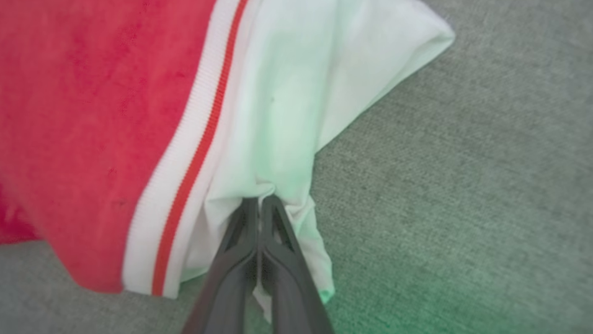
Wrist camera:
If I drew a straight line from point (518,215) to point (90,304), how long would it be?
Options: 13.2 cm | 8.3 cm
13.2 cm
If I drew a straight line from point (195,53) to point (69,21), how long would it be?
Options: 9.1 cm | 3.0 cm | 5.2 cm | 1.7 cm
5.2 cm
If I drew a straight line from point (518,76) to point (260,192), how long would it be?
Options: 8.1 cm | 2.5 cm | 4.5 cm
8.1 cm
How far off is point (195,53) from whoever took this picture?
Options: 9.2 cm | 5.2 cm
9.2 cm
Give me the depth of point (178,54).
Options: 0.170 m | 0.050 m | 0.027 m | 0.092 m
0.092 m
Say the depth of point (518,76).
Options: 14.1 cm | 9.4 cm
9.4 cm
